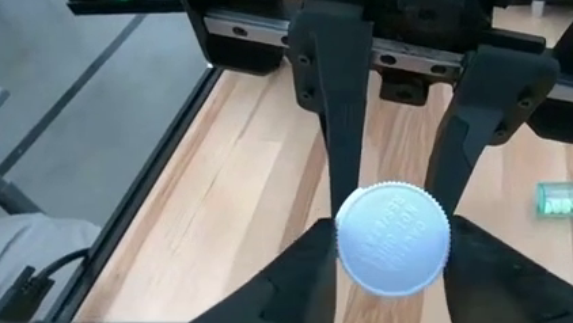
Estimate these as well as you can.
how far apart the spot at pixel (273, 52) and the spot at pixel (151, 67)
Give it in meters.
about 2.03 meters
Compute the depth of the spot at pixel (151, 67) in camera coordinates. Give it in meters.
about 2.10 meters
For the log: distance between the spot at pixel (59, 86) and the spot at pixel (103, 193) (meters)?
about 0.84 meters
